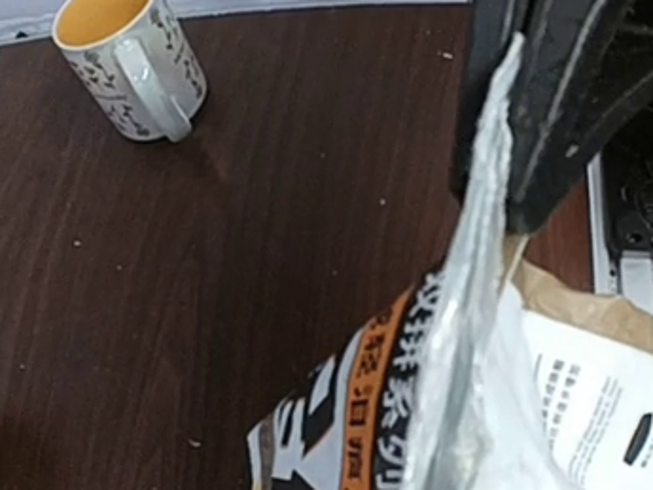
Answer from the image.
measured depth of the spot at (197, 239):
0.465 m
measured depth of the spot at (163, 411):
0.408 m
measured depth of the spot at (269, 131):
0.498 m
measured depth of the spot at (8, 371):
0.450 m
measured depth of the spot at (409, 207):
0.439 m
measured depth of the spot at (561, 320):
0.165 m
